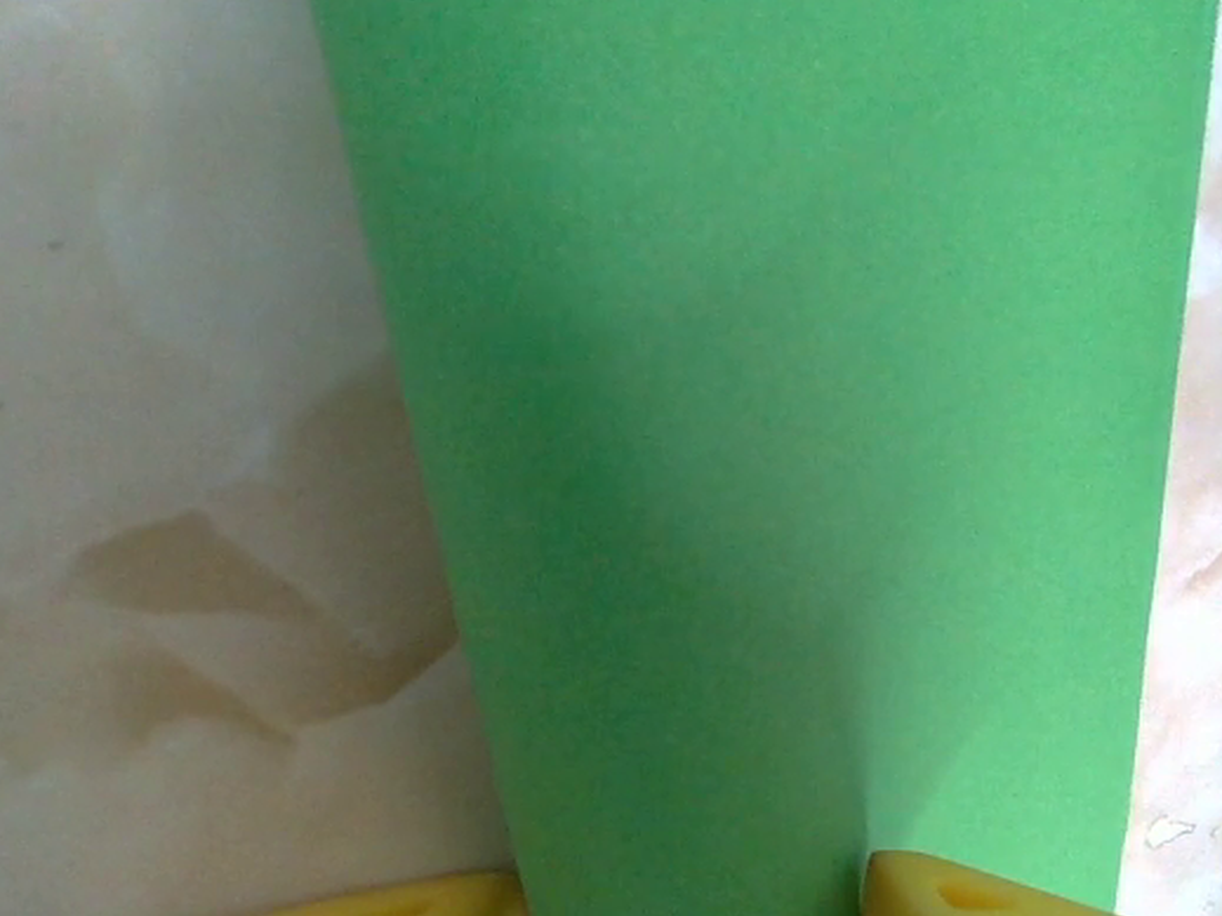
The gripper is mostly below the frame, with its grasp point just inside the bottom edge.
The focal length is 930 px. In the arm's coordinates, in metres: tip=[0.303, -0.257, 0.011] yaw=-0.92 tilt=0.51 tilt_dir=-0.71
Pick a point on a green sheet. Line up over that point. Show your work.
Green sheet: pixel (785, 288)
Spot straight below the gripper: (680, 894)
Offset right in the picture ≈ 0.007 m
Offset up in the picture ≈ 0.059 m
Picture right, in the arm's axes = (cos(yaw), sin(yaw)) = (cos(-0.92), sin(-0.92)) = (0.606, -0.796)
Picture up, in the arm's axes = (-sin(yaw), cos(yaw)) = (0.796, 0.606)
Move = offset right · picture right + offset up · picture up = 0.007 · (0.606, -0.796) + 0.059 · (0.796, 0.606) = (0.051, 0.030) m
Goal = tip + move = (0.303, -0.257) + (0.051, 0.030) = (0.354, -0.227) m
Length of the move = √(0.051² + 0.030²) = 0.059 m
Lined up before the move (within 0.02 m)? 0.059 ≥ 0.02, so no
